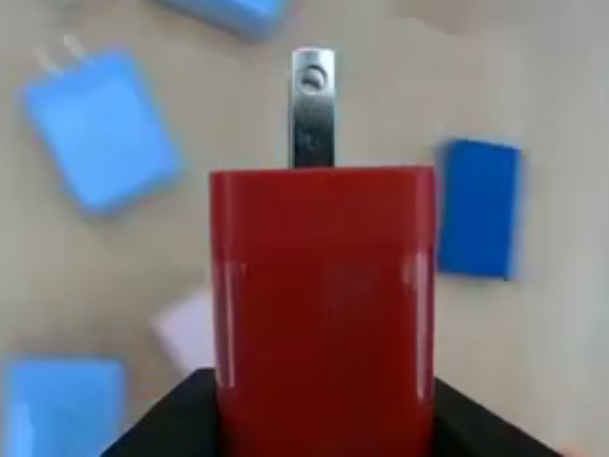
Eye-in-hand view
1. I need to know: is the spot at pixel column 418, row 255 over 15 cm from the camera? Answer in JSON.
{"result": false}
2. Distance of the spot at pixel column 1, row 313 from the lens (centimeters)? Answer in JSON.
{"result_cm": 28.1}
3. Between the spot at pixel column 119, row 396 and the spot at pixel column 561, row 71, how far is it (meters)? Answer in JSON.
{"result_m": 0.268}
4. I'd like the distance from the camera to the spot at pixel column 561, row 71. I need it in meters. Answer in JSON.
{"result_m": 0.375}
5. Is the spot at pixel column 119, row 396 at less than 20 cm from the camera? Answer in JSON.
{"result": false}
